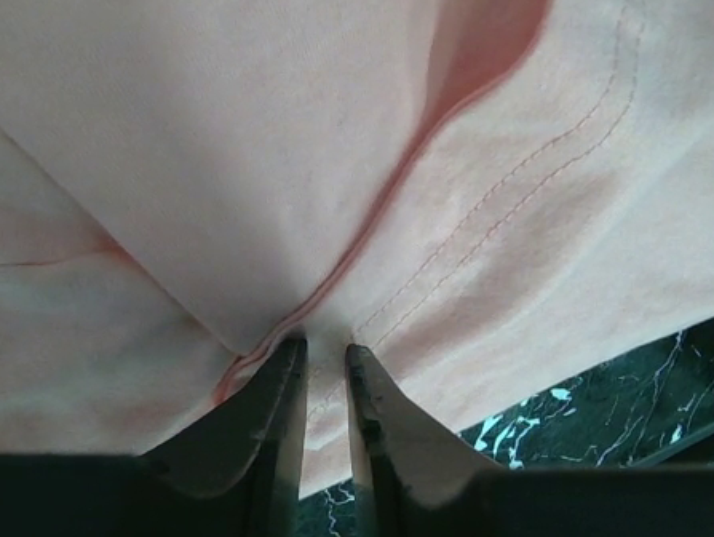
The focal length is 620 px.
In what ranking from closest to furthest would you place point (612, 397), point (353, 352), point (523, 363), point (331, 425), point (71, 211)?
point (71, 211), point (353, 352), point (331, 425), point (523, 363), point (612, 397)

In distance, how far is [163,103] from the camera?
0.334 feet

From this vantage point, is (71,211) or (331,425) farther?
(331,425)

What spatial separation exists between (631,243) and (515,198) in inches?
2.77

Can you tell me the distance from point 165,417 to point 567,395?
163 millimetres

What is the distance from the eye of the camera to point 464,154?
130 mm

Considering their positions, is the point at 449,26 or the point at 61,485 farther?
the point at 449,26

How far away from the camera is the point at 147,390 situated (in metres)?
0.13

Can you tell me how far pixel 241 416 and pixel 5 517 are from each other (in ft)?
0.21

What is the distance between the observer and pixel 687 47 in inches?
5.14

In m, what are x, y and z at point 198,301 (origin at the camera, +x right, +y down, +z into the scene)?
(-0.032, 0.007, 0.124)

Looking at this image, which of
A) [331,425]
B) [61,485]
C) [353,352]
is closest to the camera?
[61,485]

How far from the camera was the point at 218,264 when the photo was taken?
122mm

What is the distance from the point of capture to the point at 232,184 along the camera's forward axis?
0.12 meters

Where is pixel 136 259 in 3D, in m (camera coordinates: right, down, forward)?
(-0.041, -0.002, 0.113)

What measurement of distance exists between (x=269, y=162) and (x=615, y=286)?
127 millimetres

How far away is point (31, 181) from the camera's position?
100 millimetres

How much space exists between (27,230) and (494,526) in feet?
0.32

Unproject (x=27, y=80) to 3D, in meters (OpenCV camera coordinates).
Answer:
(-0.049, -0.028, 0.092)

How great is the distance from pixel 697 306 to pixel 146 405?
190 millimetres

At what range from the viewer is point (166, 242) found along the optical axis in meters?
0.11

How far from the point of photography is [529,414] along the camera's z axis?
0.23m

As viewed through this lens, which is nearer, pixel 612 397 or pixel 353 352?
pixel 353 352
